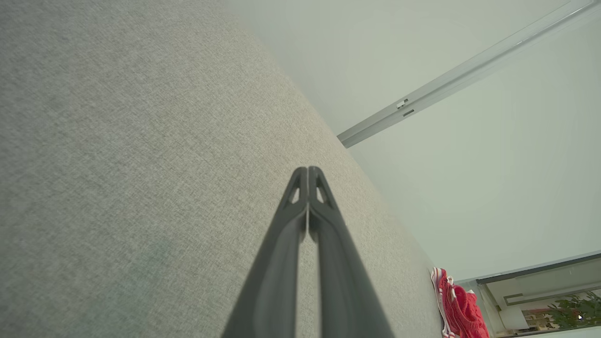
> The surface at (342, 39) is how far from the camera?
Around 59.8 cm.
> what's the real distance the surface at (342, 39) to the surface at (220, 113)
Around 50.8 cm.
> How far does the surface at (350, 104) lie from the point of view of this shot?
Around 69.9 cm.
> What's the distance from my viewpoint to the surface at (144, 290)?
Around 12.0 cm.
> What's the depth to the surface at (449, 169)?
Around 74.9 cm.
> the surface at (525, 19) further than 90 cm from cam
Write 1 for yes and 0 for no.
0
